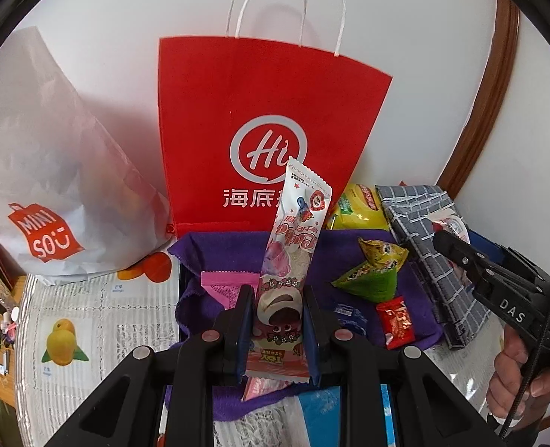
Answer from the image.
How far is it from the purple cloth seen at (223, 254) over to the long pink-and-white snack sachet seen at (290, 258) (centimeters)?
21 centimetres
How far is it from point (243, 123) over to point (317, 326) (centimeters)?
19 centimetres
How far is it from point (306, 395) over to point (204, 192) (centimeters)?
24 centimetres
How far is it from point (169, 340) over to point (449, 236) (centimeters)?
29 centimetres
